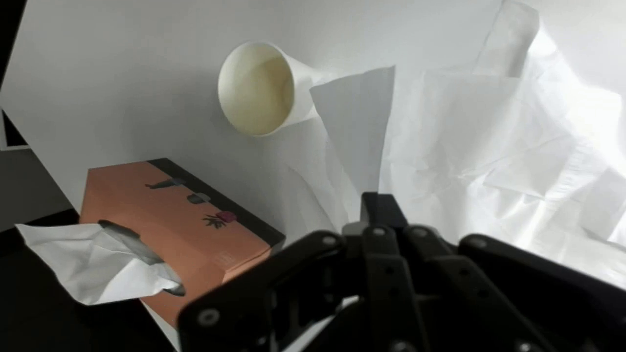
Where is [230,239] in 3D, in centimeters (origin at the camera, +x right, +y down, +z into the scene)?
(-9.9, 7.3, 42.1)

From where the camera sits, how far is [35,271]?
2.410 ft

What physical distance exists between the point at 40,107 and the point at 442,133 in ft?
2.393

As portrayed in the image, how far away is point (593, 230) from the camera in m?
0.322

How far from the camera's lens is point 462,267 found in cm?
10.0

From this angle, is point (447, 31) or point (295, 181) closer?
point (447, 31)

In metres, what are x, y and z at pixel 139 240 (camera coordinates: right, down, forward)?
(-0.208, 0.075, 0.426)

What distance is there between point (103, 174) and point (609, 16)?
54.5 cm

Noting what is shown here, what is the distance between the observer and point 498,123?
0.332m

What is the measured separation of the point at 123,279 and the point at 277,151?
226 mm

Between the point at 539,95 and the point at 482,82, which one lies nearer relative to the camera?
the point at 539,95

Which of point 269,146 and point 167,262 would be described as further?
point 269,146

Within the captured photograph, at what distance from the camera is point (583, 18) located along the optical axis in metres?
0.306

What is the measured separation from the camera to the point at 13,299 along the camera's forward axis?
26.50 inches

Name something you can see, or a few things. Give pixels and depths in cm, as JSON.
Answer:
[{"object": "white paper cup", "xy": [257, 88], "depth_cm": 39.8}, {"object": "white wipe", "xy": [98, 264], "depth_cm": 39.1}]

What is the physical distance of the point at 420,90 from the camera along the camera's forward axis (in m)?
0.372

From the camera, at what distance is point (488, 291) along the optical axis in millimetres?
90

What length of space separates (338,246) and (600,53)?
327mm
